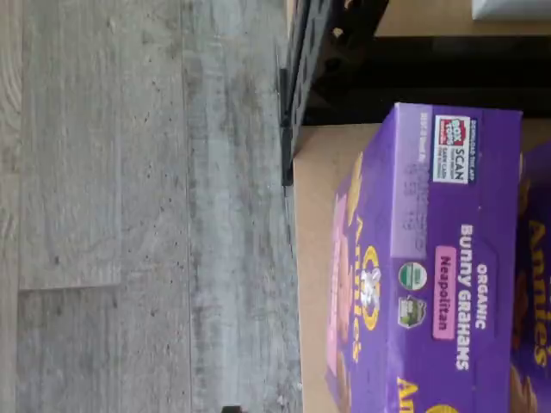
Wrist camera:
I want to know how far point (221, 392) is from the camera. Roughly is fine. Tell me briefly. That's 44 centimetres.
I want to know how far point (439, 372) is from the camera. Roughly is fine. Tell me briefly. That's 18 centimetres.
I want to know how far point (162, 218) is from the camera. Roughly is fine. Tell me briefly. That's 45 centimetres.
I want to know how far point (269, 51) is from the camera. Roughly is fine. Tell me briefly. That's 48 centimetres.
